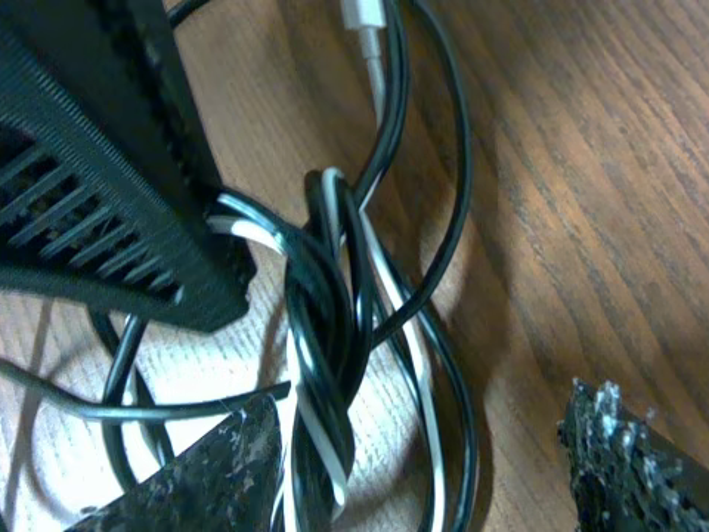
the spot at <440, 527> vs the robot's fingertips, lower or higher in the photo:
lower
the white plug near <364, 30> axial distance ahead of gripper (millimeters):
130
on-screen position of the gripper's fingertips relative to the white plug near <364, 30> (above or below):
below
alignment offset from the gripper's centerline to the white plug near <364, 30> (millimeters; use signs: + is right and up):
-19, 77
